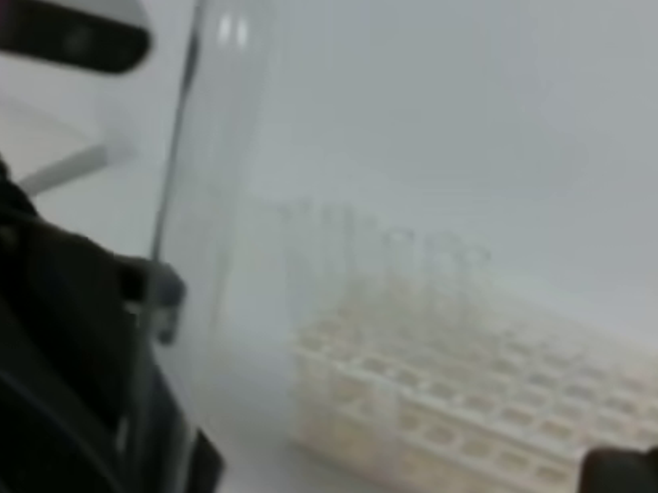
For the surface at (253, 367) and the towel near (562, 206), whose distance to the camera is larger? I don't see any towel in this image.
